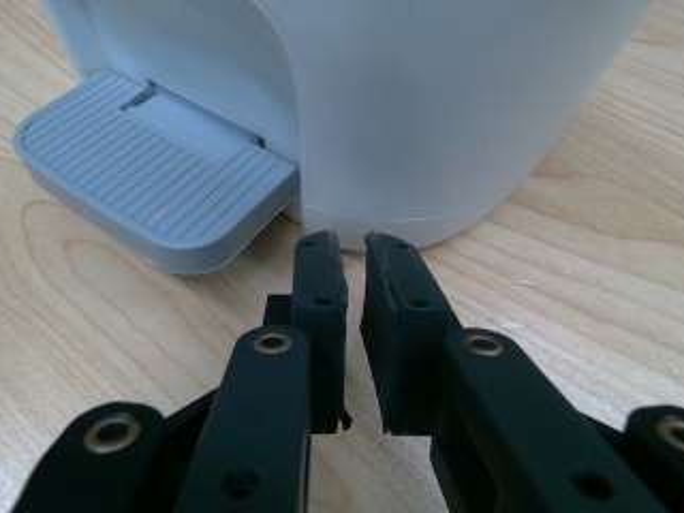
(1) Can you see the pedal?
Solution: yes
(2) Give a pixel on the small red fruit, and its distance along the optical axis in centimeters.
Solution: I can't find the small red fruit in this picture.
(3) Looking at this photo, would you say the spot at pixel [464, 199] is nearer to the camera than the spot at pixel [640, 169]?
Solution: yes
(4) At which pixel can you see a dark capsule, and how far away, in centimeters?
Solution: I don't see any dark capsule in this image.
